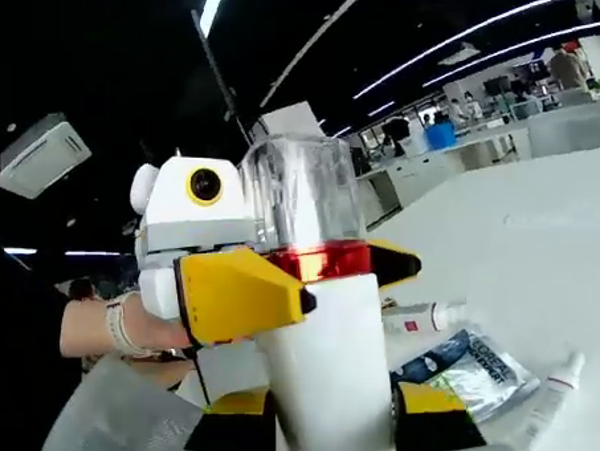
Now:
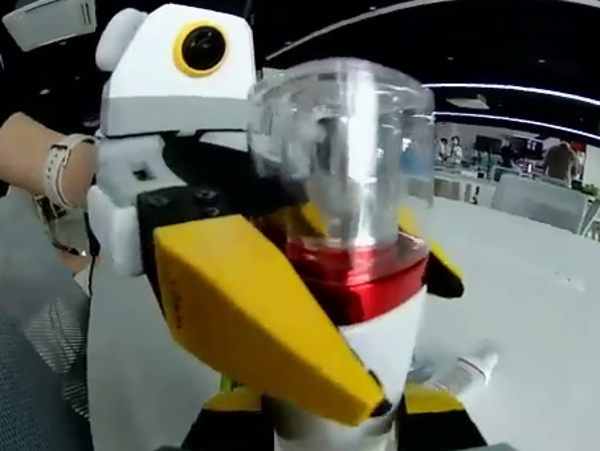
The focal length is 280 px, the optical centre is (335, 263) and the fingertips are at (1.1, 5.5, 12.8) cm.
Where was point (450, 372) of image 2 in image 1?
[544, 396]
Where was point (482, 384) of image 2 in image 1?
[572, 397]
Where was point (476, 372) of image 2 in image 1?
[564, 387]
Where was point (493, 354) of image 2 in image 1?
[578, 358]
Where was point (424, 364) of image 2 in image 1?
[524, 396]
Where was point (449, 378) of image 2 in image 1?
[543, 403]
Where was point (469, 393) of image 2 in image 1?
[560, 412]
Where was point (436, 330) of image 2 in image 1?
[524, 347]
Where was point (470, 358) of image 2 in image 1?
[558, 374]
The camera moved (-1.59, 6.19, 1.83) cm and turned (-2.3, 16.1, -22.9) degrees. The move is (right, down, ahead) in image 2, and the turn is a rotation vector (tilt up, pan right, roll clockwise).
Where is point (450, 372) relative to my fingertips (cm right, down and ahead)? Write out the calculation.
In image 1: (544, 396)
Lens distortion: too large to triangulate
Depth by eye ≈ 16.0 cm
Right of the camera ≈ 7.4 cm
Down from the camera ≈ 7.0 cm
From the fingertips = (right, down, depth) - fingertips = (7.4, 7.0, 16.0) - (1.1, 5.5, 12.8) = (6.3, 1.5, 3.2) cm
Between the fingers? no
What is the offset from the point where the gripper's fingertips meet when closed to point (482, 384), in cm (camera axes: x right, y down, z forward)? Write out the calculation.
In image 1: (572, 397)
Lens distortion: too large to triangulate
Depth by eye ≈ 15.2 cm
Right of the camera ≈ 9.6 cm
Down from the camera ≈ 7.9 cm
From the fingertips = (right, down, depth) - fingertips = (9.6, 7.9, 15.2) - (1.1, 5.5, 12.8) = (8.5, 2.4, 2.4) cm
Between the fingers? no
